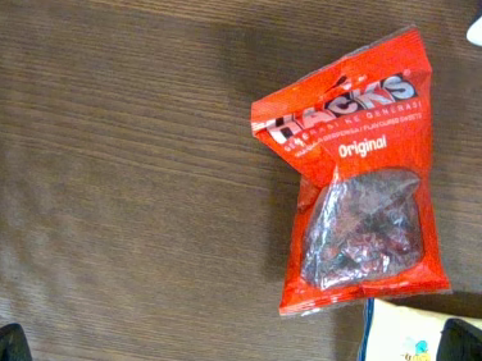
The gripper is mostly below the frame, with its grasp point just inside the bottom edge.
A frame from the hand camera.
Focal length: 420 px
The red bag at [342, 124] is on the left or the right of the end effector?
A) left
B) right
B
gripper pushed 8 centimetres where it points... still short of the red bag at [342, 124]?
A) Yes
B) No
A
